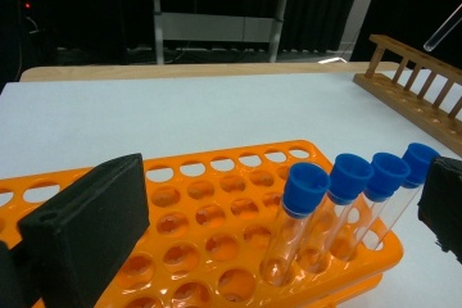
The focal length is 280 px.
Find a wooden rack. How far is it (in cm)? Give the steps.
Location: (461, 135)
Endpoints: (423, 128), (451, 67)
Size in pixels = √((451 - 423)² + (128 - 67)²) = 67 px
Actual size ≈ 9.0 cm
Distance from the camera = focal length · actual size / size in pixels = 280 · 9.0 / 67 = 37.6 cm
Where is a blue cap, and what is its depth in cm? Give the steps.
Location: (352, 173)
Endpoints: (333, 200), (360, 156)
Size in pixels = √((360 - 333)² + (200 - 156)²) = 52 px
Actual size ≈ 2.2 cm
Distance from the camera = focal length · actual size / size in pixels = 280 · 2.2 / 52 = 11.8 cm
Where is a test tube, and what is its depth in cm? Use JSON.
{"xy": [308, 181], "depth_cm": 11.1}
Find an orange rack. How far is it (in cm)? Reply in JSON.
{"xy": [189, 267], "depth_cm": 14.4}
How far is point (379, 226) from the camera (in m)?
0.159
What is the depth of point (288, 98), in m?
0.423
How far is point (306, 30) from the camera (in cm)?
247.3
